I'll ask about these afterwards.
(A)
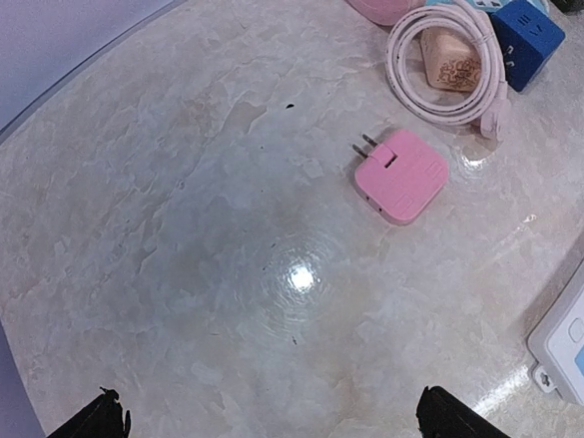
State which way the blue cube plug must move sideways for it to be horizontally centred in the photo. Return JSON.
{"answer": "left"}

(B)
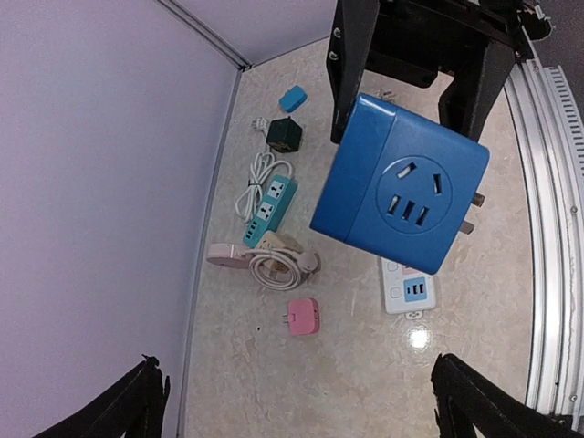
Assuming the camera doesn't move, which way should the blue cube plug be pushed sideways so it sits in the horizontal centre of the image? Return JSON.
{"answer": "left"}

